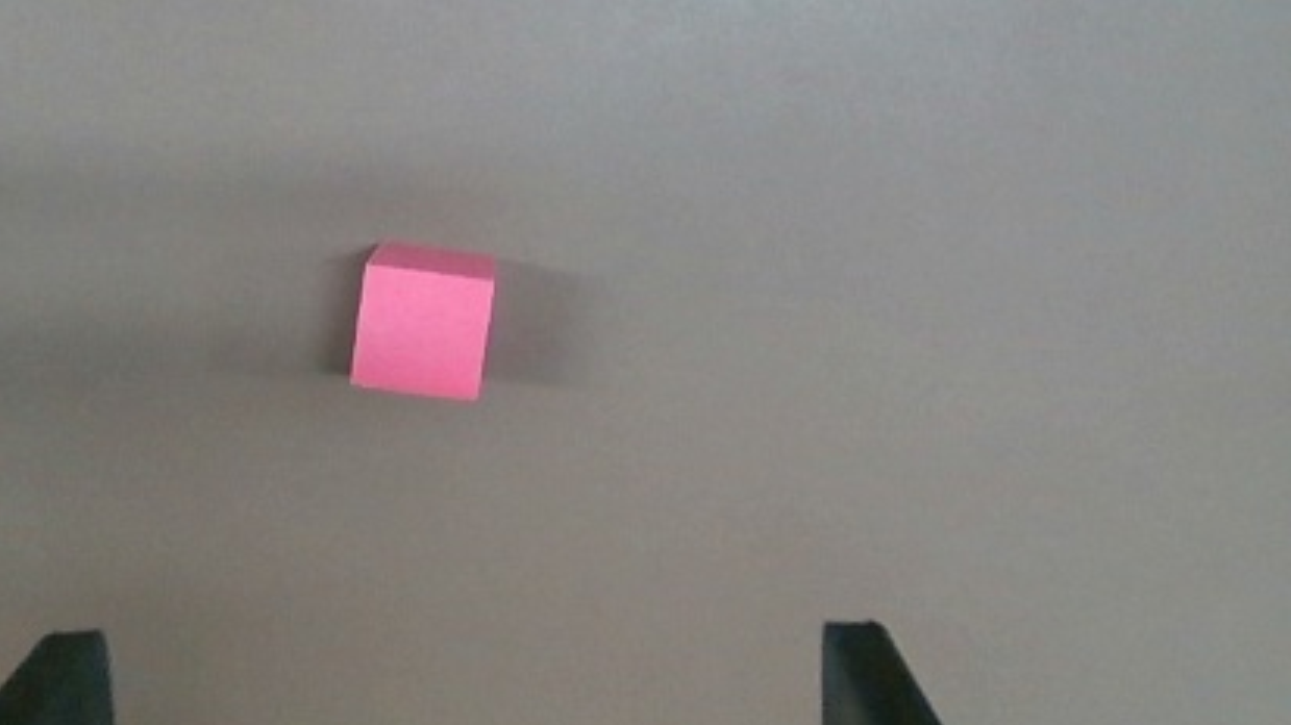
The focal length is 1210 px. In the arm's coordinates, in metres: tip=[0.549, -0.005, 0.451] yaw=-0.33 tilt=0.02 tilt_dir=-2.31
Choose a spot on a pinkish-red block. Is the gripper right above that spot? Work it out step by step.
Pinkish-red block: pixel (429, 298)
Spot straight below the gripper: (529, 197)
Gap right in the picture ≈ -0.046 m
Gap up in the picture ≈ -0.038 m
Picture right, in the arm's axes = (cos(yaw), sin(yaw)) = (cos(-0.33), sin(-0.33)) = (0.946, -0.324)
Picture up, in the arm's axes = (-sin(yaw), cos(yaw)) = (0.324, 0.946)
Move = gap right × picture right + gap up × picture up = -0.046 × (0.946, -0.324) + (-0.038) × (0.324, 0.946) = (-0.056, -0.021) m
New position = tip + move = (0.549, -0.005) + (-0.056, -0.021) = (0.493, -0.026) m
Distance to move = √((-0.056)² + (-0.021)²) = 0.060 m
Lined up (within 0.02 m)? 0.060 ≥ 0.02, so no
